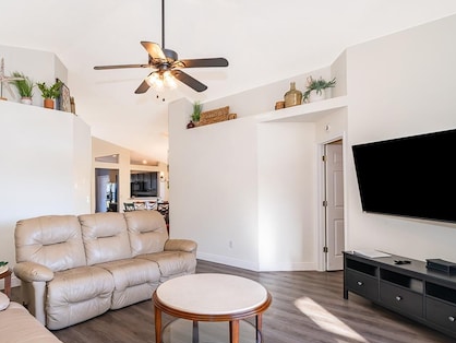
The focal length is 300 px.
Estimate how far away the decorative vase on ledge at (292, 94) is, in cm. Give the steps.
Opposite edges: (293, 81), (293, 106)
Actual span ≈ 36.1 cm
Span in the image = 106 - 81 = 25 px
Depth = focal length × actual span / span in the image = 300 × 36.1 / 25 = 433.2 cm
